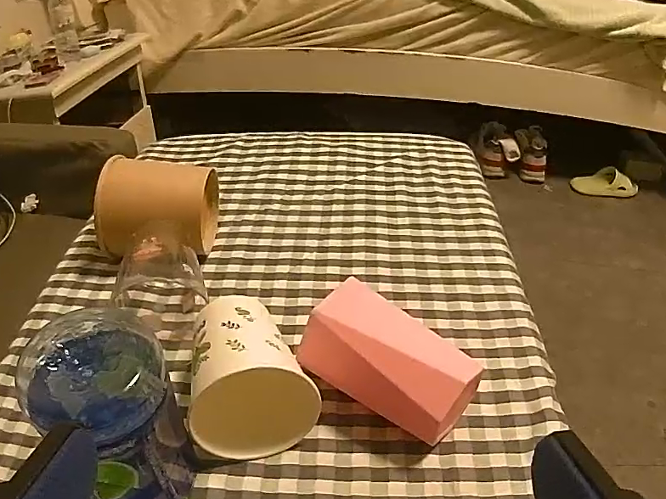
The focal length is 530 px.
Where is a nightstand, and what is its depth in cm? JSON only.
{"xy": [54, 83], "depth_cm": 103.1}
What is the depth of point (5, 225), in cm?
86.4
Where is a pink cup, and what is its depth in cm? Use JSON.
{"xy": [386, 359], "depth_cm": 28.0}
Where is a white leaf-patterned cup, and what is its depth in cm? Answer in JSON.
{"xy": [250, 380], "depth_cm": 25.9}
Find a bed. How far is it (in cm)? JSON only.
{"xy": [403, 24], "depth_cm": 130.6}
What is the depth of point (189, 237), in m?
0.399
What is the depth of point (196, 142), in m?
0.619
